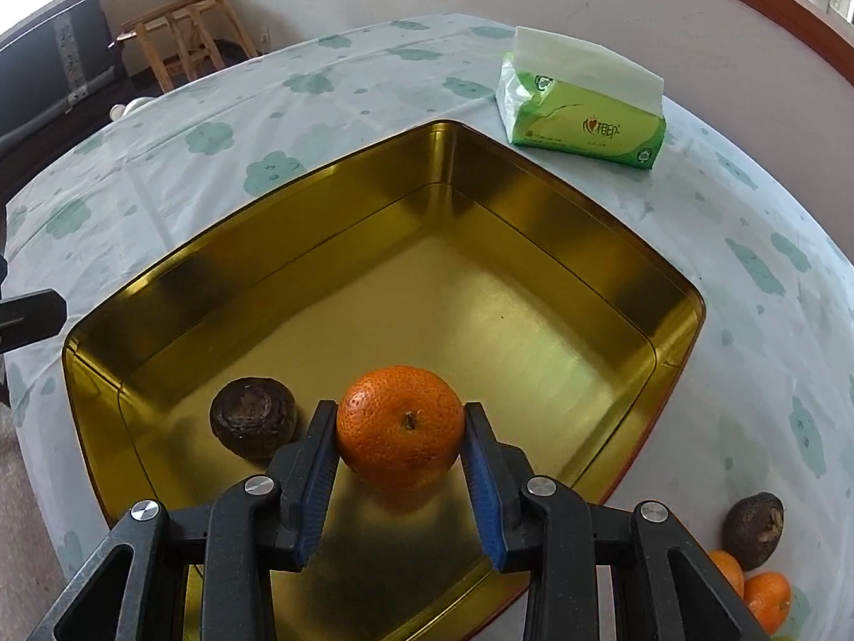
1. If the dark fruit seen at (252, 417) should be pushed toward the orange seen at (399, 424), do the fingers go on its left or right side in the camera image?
left
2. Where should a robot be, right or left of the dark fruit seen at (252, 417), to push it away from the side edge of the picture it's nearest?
left
